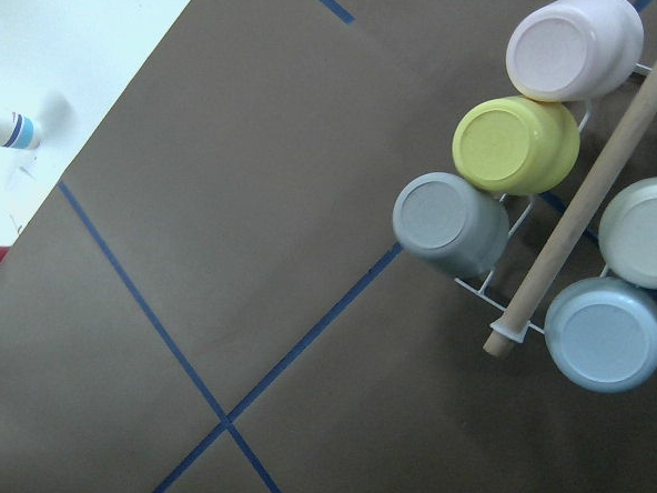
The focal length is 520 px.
Question: Between the spot at pixel [376, 119] and the spot at pixel [612, 441], which is further from where the shot was taken?
[A] the spot at pixel [376, 119]
[B] the spot at pixel [612, 441]
Answer: [A] the spot at pixel [376, 119]

Question: For this image, determine the depth of the spot at pixel [476, 406].
[A] 75.2 cm
[B] 47.4 cm
Answer: [B] 47.4 cm

Question: I need the actual distance from the spot at pixel [127, 315] to the spot at pixel [376, 119], not the on-screen one.
[A] 74.7 cm
[B] 20.0 cm
[C] 144.4 cm
[D] 38.7 cm
Answer: [D] 38.7 cm

Question: Would you say the spot at pixel [127, 315] is behind the spot at pixel [54, 7], depth-wise, from the camera's view?
[A] Yes
[B] No
Answer: [B] No

Question: Tell me how far it is between the spot at pixel [612, 441] and the spot at pixel [476, 406].
[A] 4.9 cm
[B] 16.6 cm
[C] 7.4 cm
[D] 11.0 cm
Answer: [D] 11.0 cm

Question: What distance is the spot at pixel [115, 428] from the camera at?
[A] 133.8 cm
[B] 63.9 cm
[C] 44.1 cm
[D] 92.4 cm
Answer: [B] 63.9 cm

Question: Distance of the spot at pixel [54, 7] relative to the spot at pixel [152, 399]?
[A] 68.9 cm
[B] 129.5 cm
[C] 243.4 cm
Answer: [A] 68.9 cm

